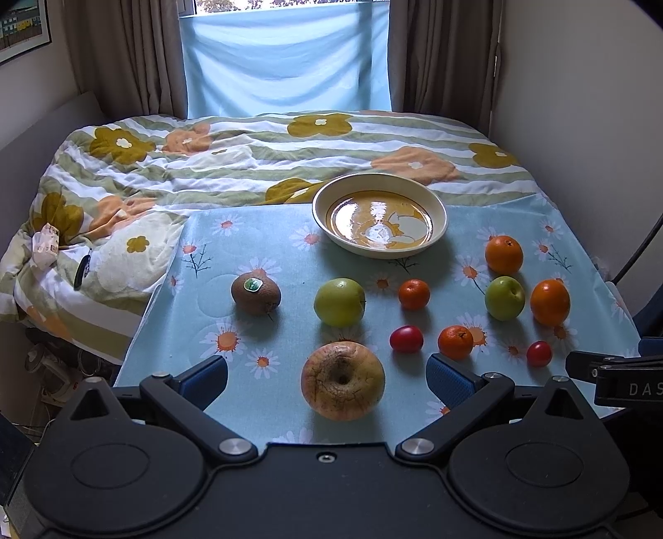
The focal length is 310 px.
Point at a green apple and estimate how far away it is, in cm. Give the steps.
Position in the image: (339, 302)
Edge pixels: (335, 327), (344, 277)
Apparent size = √((344 − 335)² + (327 − 277)²) = 51 px
Actual size ≈ 5.2 cm
Depth = focal length × actual size ÷ apparent size = 310 × 5.2 ÷ 51 = 31.6 cm
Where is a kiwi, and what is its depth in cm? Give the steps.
Position in the image: (257, 295)
Edge pixels: (247, 272), (264, 315)
Apparent size = √((264 − 247)² + (315 − 272)²) = 46 px
Actual size ≈ 5.4 cm
Depth = focal length × actual size ÷ apparent size = 310 × 5.4 ÷ 46 = 36.4 cm
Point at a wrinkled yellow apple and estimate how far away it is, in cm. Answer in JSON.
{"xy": [343, 382], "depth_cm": 24.7}
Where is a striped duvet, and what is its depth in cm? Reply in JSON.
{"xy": [248, 158], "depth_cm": 98.8}
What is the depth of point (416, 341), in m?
0.305
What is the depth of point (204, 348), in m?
0.326
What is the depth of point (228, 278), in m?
0.394
